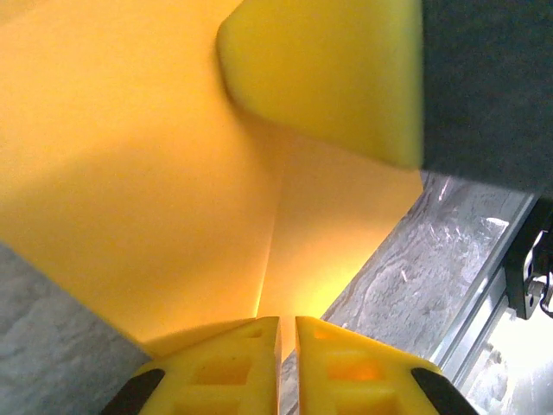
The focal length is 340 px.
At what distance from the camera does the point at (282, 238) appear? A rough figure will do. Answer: Approx. 9 cm
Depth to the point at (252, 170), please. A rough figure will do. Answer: Approx. 8 cm
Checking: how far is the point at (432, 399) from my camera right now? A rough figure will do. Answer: Approx. 5 cm
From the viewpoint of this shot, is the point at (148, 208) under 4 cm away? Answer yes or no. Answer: No
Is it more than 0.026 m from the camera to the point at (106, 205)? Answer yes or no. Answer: Yes
